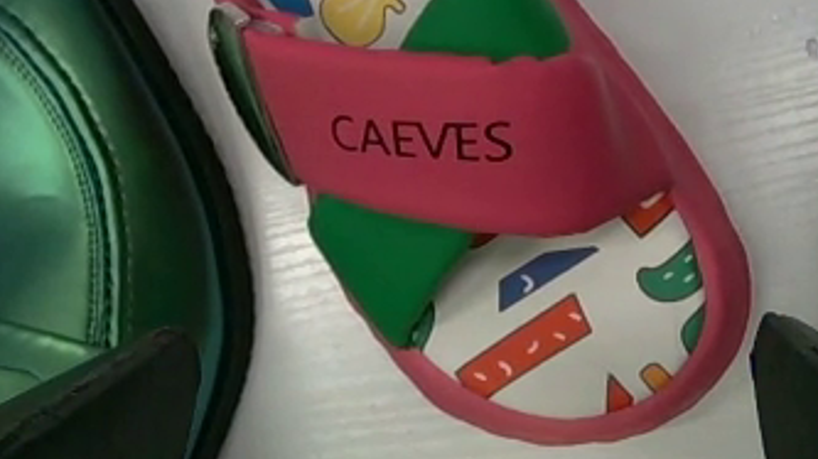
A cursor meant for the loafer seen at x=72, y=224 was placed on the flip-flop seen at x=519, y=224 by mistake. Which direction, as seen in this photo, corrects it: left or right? left
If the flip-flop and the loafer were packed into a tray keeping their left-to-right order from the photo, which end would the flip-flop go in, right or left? right
